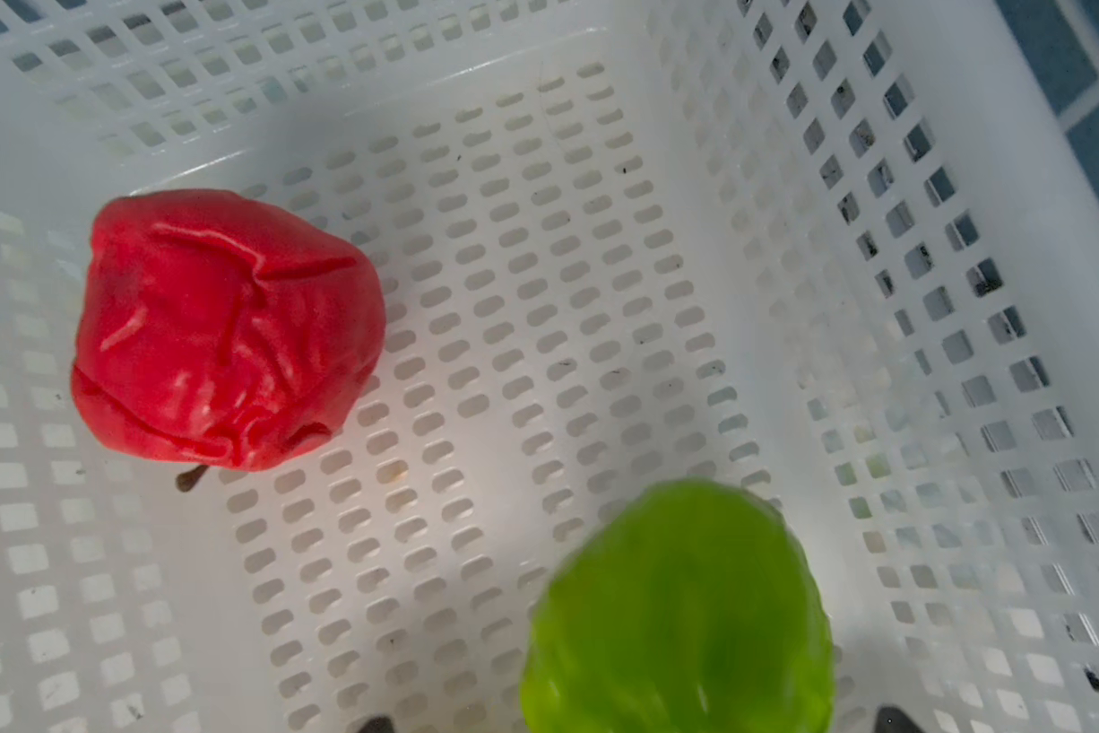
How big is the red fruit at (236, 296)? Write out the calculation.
True size ~ 6.3 cm
Endpoints: (212, 466), (250, 200)
Apparent size = sqrt((250 - 212)**2 + (466 - 200)**2) = 269 px
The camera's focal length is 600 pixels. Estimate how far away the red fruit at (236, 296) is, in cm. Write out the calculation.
Distance from the camera = focal length * true size / apparent size = 600 * 6.3 / 269 = 14.1 cm
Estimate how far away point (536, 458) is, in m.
0.211
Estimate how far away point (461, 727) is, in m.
0.194
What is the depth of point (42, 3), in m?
0.162
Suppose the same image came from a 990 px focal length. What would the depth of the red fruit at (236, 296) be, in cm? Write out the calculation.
Distance from the camera = focal length * true size / apparent size = 990 * 6.3 / 269 = 23.2 cm
